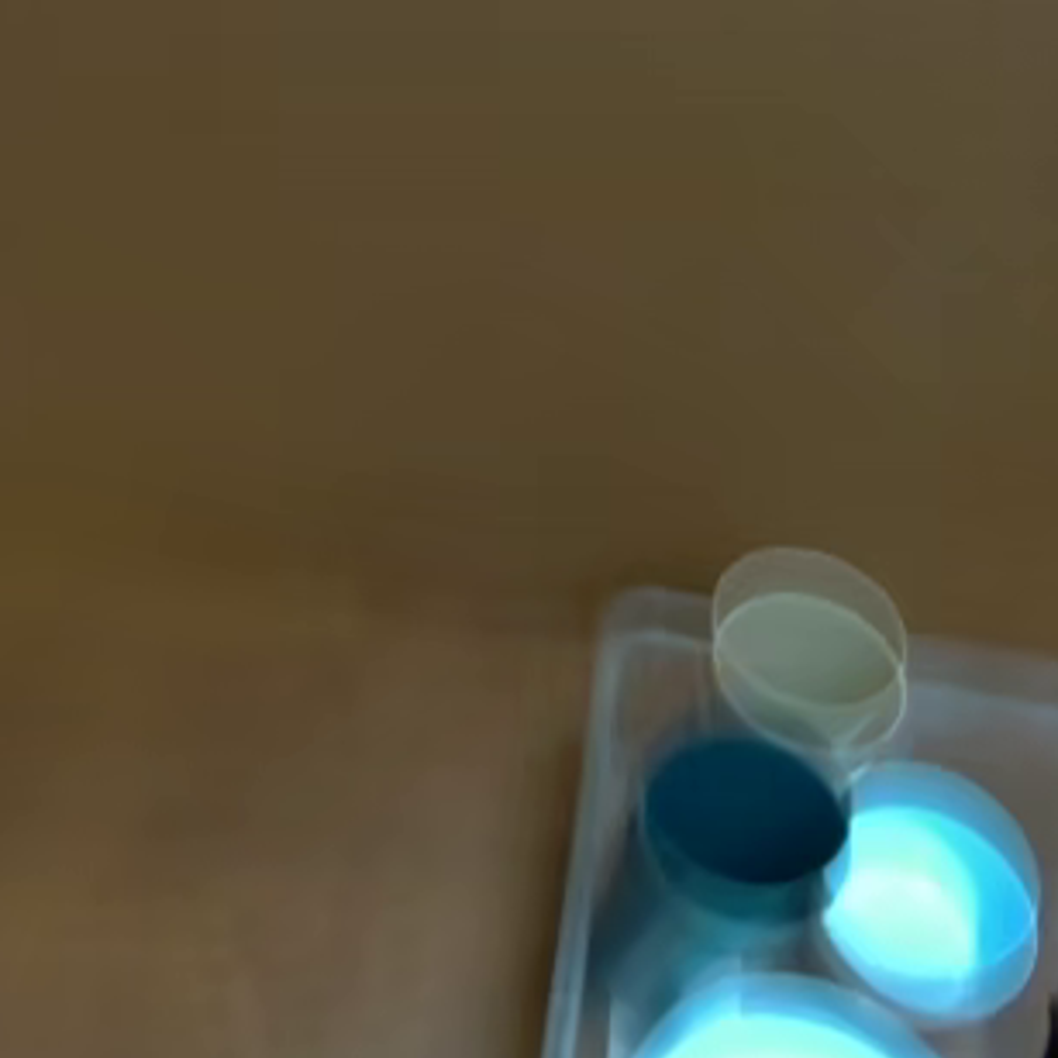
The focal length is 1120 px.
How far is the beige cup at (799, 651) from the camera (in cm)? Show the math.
Actual size ≈ 8.7 cm
Endpoints: (715, 651), (904, 651)
Size in the image = 904 − 715 = 189 px
Depth = focal length × actual size / size in the image = 1120 × 8.7 / 189 = 51.6 cm
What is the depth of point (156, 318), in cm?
62.0
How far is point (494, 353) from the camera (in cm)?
62.1
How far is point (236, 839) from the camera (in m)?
0.643
